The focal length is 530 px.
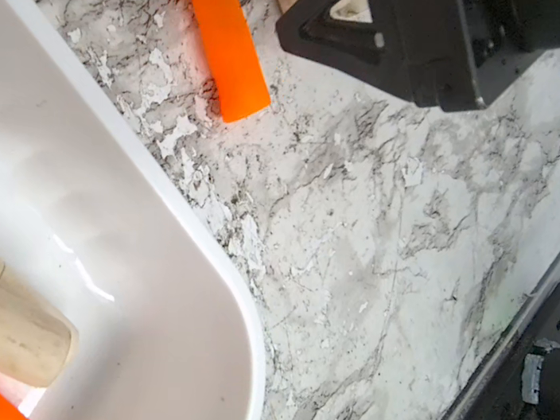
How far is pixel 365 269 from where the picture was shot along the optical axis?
39.3 centimetres

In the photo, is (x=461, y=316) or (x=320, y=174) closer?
(x=320, y=174)

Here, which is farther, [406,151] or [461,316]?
[461,316]

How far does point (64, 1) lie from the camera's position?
0.750 ft

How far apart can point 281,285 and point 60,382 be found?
0.479ft

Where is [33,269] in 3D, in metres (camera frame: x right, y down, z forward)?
(-0.107, 0.026, 0.218)

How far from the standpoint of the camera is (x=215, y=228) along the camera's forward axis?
0.297m

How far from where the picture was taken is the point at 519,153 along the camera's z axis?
21.88 inches

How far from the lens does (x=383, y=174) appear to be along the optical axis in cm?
40.9

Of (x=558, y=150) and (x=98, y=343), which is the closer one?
(x=98, y=343)

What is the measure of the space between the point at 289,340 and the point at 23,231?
0.179m

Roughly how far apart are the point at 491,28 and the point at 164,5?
14.9 cm

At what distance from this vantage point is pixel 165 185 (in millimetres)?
185

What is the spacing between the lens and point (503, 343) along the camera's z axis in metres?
0.517

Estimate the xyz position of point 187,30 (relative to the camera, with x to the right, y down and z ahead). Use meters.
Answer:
(-0.050, -0.091, 0.283)

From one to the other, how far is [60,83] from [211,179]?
0.140 m

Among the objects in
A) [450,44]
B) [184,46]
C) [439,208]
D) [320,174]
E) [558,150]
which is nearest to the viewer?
[450,44]

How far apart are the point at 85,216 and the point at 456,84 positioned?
14.8 cm

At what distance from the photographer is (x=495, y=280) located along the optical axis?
0.514 m

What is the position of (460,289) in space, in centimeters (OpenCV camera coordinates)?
(12.8, 5.5, 47.7)

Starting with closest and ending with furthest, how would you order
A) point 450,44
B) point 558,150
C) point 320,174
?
1. point 450,44
2. point 320,174
3. point 558,150

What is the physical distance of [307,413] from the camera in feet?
1.149

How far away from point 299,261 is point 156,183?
175 millimetres
